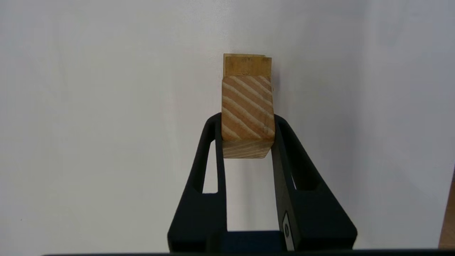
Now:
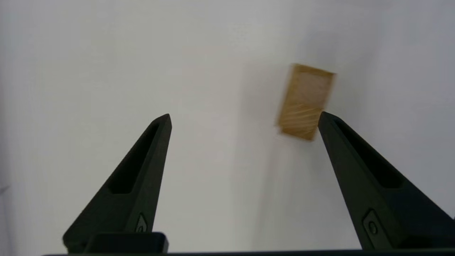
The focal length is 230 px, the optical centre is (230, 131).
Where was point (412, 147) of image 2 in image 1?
[387, 123]
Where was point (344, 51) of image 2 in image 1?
[283, 26]
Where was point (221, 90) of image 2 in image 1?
[157, 101]
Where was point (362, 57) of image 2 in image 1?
[307, 29]
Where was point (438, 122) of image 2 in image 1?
[410, 87]
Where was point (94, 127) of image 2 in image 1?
[34, 170]
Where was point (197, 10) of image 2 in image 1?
[103, 14]
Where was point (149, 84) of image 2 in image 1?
[77, 111]
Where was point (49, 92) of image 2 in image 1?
out of view
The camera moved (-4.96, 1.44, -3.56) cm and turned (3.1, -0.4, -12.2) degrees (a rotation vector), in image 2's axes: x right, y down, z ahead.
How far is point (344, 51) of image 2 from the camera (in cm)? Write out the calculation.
In image 1: (283, 26)
Lens distortion: small
Without the rotation = (283, 26) rotated by (-3.1, 0.4, 12.2) degrees = (303, 54)
Shift in x = 303 − 344 = -41 px
Pixels from centre = 303 − 230 = 73 px
Depth = (focal length × move right − pixels from centre × move ahead) ÷ shift = (230 × (-4.96) − 73 × (-3.56)) ÷ (-41) = (-1140.8 − (-259.88)) ÷ (-41) = -880.92 ÷ (-41) = 21.5 cm
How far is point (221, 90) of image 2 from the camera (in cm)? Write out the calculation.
In image 1: (157, 101)
Lens distortion: small
Without the rotation = (157, 101) rotated by (-3.1, 0.4, 12.2) degrees = (166, 99)
Shift in x = 166 − 221 = -55 px
Pixels from centre = 166 − 230 = -64 px
Depth = (focal length × move right − pixels from centre × move ahead) ÷ shift = (230 × (-4.96) − (-64) × (-3.56)) ÷ (-55) = (-1140.8 − 227.84) ÷ (-55) = -1368.64 ÷ (-55) = 24.9 cm
